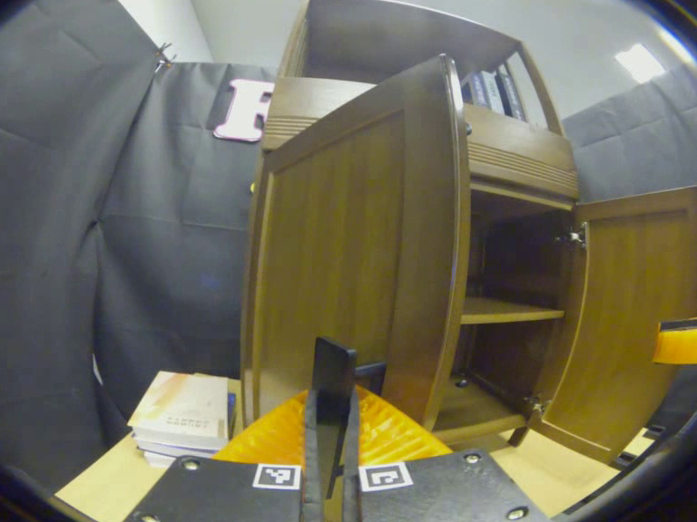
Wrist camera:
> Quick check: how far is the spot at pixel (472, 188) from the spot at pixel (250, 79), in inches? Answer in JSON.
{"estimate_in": 45.7}
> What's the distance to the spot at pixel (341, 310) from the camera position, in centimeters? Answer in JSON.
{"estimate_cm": 23.2}
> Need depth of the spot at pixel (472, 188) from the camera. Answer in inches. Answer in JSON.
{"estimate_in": 16.1}
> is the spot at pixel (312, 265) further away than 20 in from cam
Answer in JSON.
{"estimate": false}
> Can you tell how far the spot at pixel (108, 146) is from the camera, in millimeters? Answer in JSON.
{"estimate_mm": 660}
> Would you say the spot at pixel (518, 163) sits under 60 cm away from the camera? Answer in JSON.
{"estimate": true}
